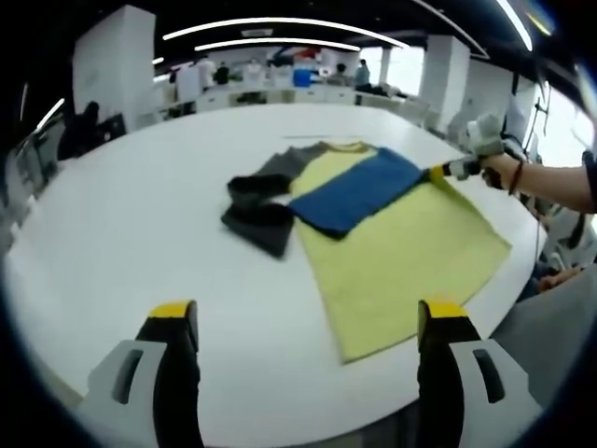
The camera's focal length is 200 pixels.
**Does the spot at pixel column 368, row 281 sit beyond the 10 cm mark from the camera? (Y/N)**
Y

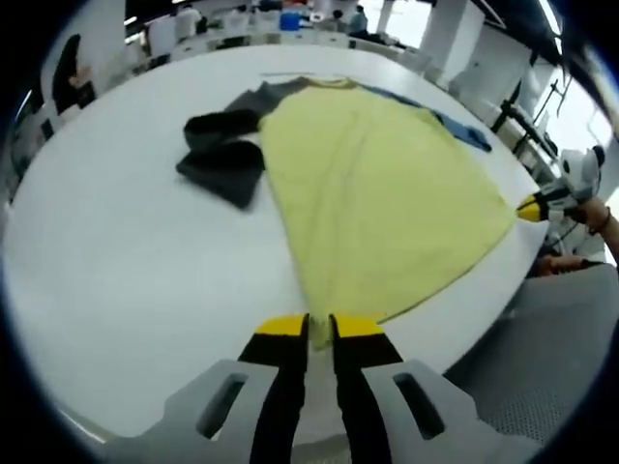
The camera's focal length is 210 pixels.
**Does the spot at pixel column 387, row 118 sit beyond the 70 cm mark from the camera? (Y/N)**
N

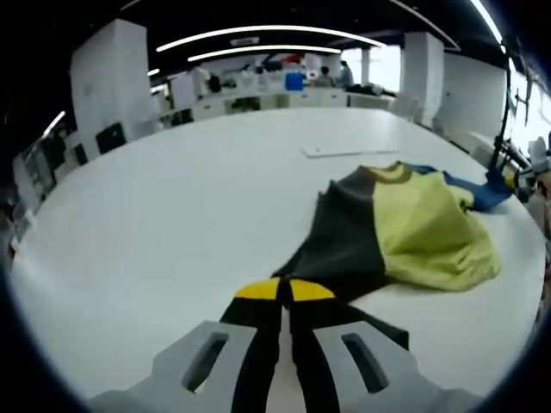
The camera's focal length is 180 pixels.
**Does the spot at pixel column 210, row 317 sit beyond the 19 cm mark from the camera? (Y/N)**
N

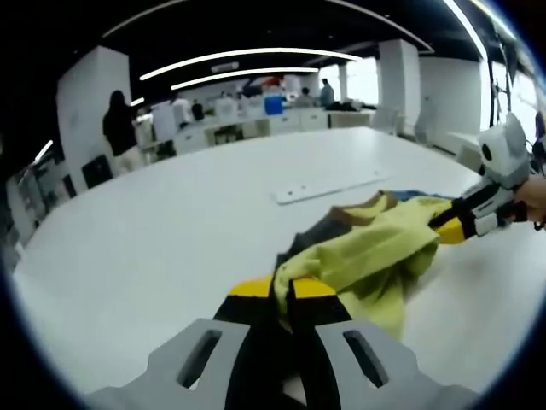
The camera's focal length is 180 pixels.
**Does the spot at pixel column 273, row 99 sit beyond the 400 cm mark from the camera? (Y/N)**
N

